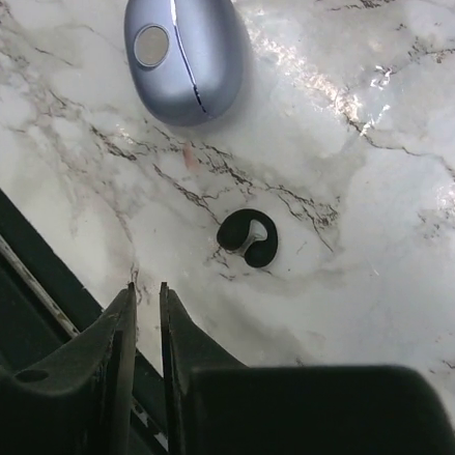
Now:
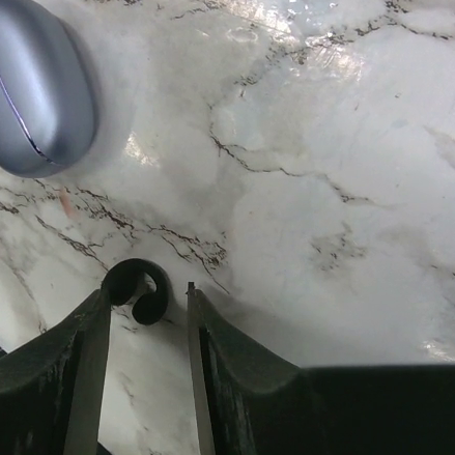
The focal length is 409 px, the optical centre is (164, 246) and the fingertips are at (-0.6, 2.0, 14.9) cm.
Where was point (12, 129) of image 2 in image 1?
[178, 76]
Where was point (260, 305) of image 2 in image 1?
[360, 264]
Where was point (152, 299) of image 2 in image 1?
[262, 246]
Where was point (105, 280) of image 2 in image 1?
[214, 228]
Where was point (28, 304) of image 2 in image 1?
[125, 246]
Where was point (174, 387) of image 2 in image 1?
[260, 333]
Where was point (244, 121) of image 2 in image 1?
[377, 104]
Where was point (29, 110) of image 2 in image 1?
[200, 61]
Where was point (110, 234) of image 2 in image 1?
[227, 188]
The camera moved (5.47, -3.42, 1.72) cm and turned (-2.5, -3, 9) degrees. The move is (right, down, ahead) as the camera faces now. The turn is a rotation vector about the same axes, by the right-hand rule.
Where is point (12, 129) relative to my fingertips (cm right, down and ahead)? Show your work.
Match in image 1: (178, 76)
Lens distortion: small
Without the rotation = (178, 76) rotated by (2.5, 3, -9) degrees = (171, 53)
Disparity in x = 171 - 12 = 159 px
Pixels from centre = 171 - 164 = 7 px
Depth = (focal length * move right - pixels from centre * move ahead) / disparity = (409 * 5.47 - 7 * 1.72) / 159 = (2237.23 - 12.04) / 159 = 2225.19 / 159 = 14.0 cm
Right of the camera = (x - centre x) * depth / focal length = (12 - 164) * 14.0 / 409 = -5.2 cm
Down from the camera = (y - centre y) * depth / focal length = (129 - 246) * 14.0 / 409 = -4.0 cm
From the fingertips = (right, down, depth) - fingertips = (-5.2, -4.0, 14.0) - (-0.6, 2.0, 14.9) = (-4.6, -6.0, -0.9) cm
If I closed now, would that point be between the fingertips? no
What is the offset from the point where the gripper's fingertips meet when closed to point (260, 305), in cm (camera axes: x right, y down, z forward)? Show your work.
Match in image 1: (360, 264)
Lens distortion: small
Without the rotation = (360, 264) rotated by (2.5, 3, -9) degrees = (386, 213)
Disparity in x = 386 - 260 = 126 px
Pixels from centre = 386 - 164 = 222 px
Depth = (focal length * move right - pixels from centre * move ahead) / disparity = (409 * 5.47 - 222 * 1.72) / 126 = (2237.23 - 381.84) / 126 = 1855.39 / 126 = 14.7 cm
Right of the camera = (x - centre x) * depth / focal length = (260 - 164) * 14.7 / 409 = 3.5 cm
Down from the camera = (y - centre y) * depth / focal length = (305 - 246) * 14.7 / 409 = 2.1 cm
From the fingertips = (right, down, depth) - fingertips = (3.5, 2.1, 14.7) - (-0.6, 2.0, 14.9) = (4.1, 0.1, -0.2) cm
If I closed now, would that point be between the fingertips? maybe
